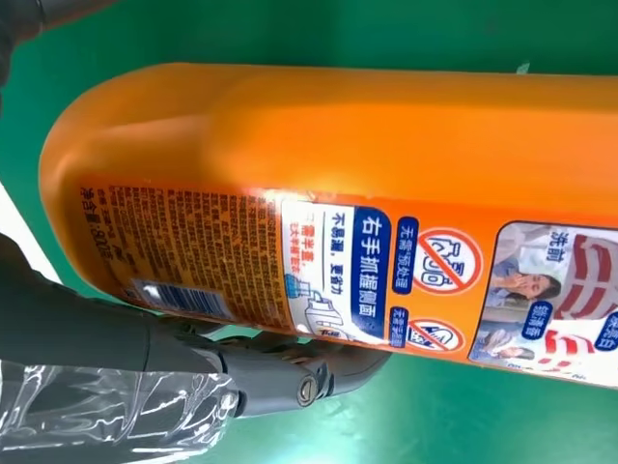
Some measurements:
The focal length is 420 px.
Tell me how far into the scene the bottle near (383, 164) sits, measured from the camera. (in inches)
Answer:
3.6 inches
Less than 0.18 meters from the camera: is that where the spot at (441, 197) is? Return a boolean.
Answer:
true
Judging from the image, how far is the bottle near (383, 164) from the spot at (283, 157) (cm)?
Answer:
2.3 centimeters
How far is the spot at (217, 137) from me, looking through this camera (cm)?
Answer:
10.0 centimeters
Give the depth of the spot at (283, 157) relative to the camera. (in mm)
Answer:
97 millimeters
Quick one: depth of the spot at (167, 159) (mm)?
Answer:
103 millimeters
